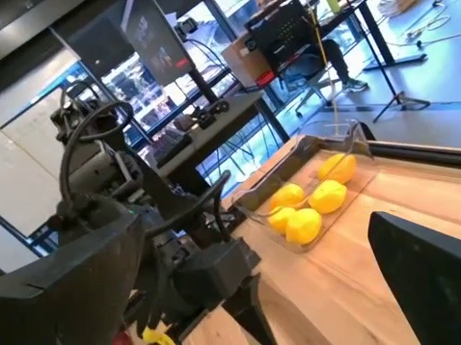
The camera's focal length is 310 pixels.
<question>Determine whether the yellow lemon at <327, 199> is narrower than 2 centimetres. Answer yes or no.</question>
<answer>no</answer>
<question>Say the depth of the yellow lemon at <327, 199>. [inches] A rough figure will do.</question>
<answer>It's 22 inches away.</answer>
